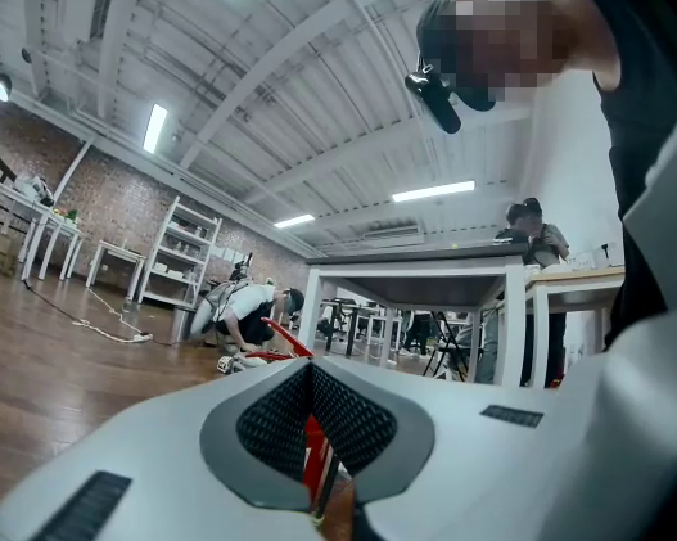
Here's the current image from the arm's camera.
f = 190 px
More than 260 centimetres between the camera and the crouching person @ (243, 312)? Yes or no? No.
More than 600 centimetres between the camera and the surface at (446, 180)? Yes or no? No.
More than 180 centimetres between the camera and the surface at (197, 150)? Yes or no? Yes.
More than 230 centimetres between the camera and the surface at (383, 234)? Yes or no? Yes.
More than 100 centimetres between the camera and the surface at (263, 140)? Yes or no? Yes.
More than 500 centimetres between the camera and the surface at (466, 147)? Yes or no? No.
